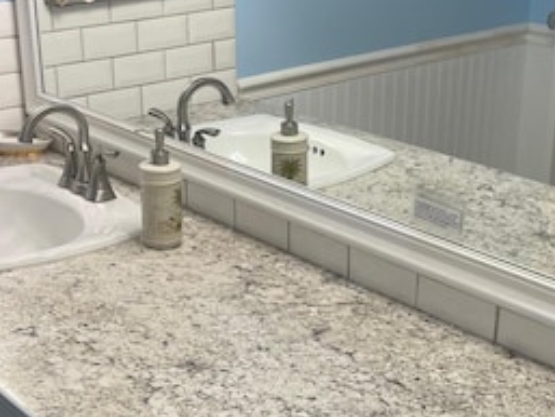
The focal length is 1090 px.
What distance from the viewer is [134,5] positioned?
2.19m

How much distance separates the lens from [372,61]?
5.52 feet

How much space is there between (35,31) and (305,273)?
0.96 meters

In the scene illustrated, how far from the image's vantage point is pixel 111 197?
2077 millimetres

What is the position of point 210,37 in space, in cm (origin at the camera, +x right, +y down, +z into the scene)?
(-12, -31, 201)

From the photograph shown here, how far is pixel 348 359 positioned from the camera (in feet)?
4.78

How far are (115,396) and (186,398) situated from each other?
0.09 metres

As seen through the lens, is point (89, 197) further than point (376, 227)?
Yes

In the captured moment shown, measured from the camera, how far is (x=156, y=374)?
1423 mm

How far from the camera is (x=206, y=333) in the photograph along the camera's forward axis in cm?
154

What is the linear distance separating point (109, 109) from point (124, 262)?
0.57 meters

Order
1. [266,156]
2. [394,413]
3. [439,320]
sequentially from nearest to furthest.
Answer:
[394,413] → [439,320] → [266,156]

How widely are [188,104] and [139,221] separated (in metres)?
0.26

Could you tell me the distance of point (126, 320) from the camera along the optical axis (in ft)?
5.22

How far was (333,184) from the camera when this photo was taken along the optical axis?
5.77 feet

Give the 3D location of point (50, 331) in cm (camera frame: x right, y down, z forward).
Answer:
(-33, 18, 156)

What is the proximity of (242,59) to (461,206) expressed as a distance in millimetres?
565

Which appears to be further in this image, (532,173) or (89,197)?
(89,197)

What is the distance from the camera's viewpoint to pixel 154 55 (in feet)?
7.03

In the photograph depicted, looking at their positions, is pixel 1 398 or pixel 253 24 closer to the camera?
pixel 1 398

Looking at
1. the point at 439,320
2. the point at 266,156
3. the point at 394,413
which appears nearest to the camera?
the point at 394,413

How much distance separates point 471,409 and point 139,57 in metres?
1.16

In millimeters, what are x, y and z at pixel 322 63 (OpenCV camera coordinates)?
(73, -231, 1779)
